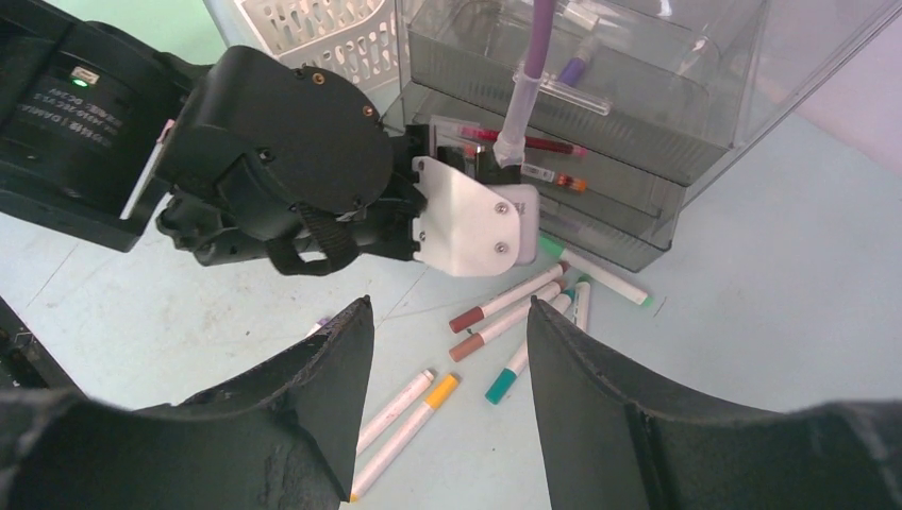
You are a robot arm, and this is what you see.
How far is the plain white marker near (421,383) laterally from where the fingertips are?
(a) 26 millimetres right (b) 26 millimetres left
(b)
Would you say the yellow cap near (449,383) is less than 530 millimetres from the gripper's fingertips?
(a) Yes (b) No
(a)
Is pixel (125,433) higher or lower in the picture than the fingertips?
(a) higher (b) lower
(b)
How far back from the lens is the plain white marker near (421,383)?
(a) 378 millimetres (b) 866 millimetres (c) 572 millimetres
(a)
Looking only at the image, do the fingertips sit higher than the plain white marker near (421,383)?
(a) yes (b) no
(a)
